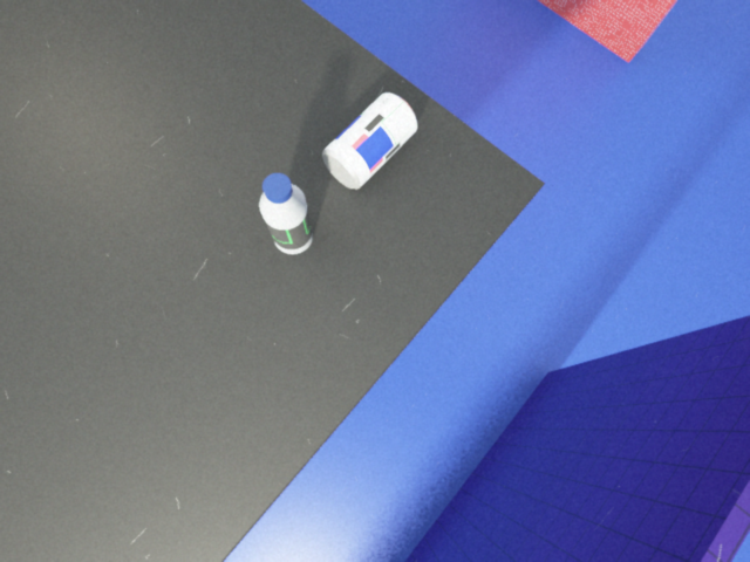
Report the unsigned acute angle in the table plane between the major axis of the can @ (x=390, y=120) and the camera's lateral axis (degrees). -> 48 deg.
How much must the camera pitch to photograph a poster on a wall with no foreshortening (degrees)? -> 74 deg.
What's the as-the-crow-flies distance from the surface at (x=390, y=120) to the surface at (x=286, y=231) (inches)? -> 8.0 in.
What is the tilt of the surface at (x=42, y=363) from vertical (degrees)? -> 90 deg.
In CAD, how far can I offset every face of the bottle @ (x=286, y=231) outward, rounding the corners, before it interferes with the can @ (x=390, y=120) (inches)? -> 2.8 in.
